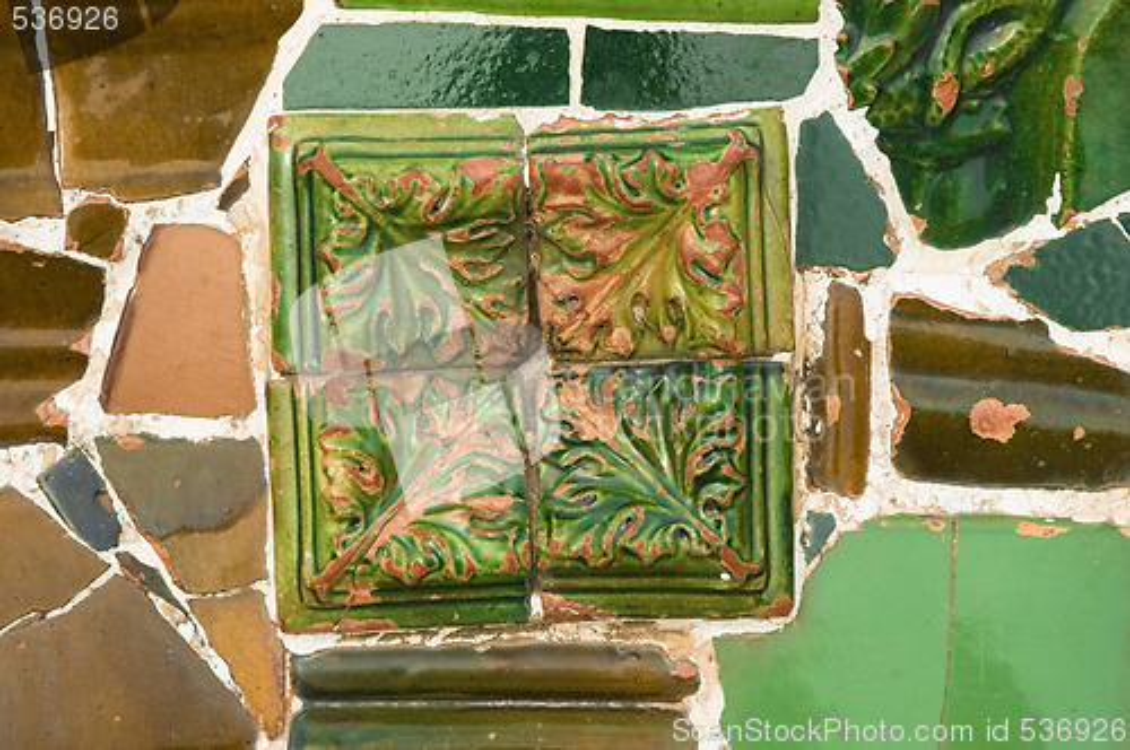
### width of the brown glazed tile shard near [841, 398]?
It measures about 2.3 centimeters.

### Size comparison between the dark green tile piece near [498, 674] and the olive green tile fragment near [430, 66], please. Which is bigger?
The dark green tile piece, by longest dimension.

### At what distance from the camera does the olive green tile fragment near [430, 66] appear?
Looks like 59.7 centimeters.

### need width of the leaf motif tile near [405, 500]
Around 9.6 centimeters, I'd say.

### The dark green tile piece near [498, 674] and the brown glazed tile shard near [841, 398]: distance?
Approximately 17.1 centimeters.

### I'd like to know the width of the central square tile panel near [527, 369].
Something like 19.1 centimeters.

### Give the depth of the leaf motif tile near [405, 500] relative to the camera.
It's about 60.3 centimeters away.

